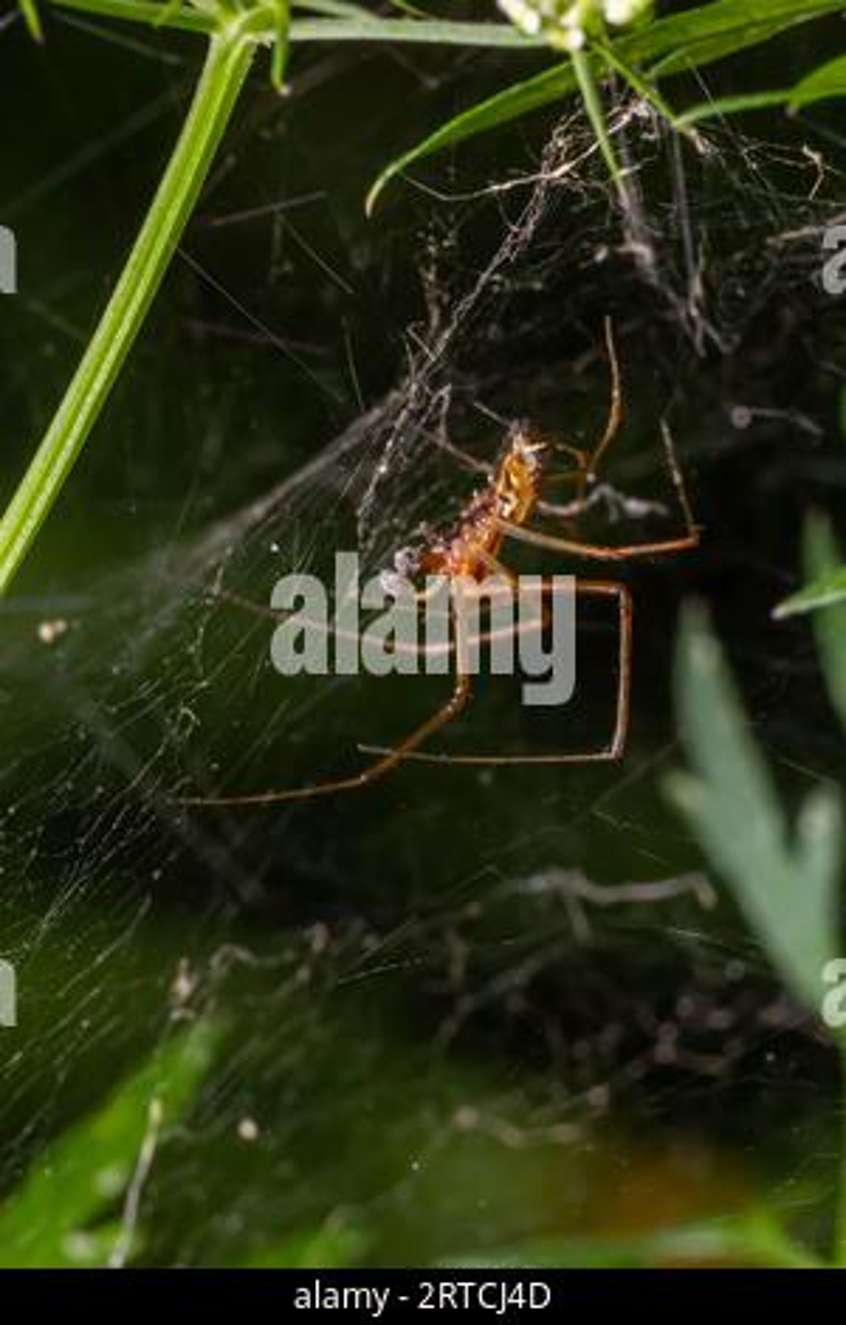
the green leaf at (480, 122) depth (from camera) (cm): 11
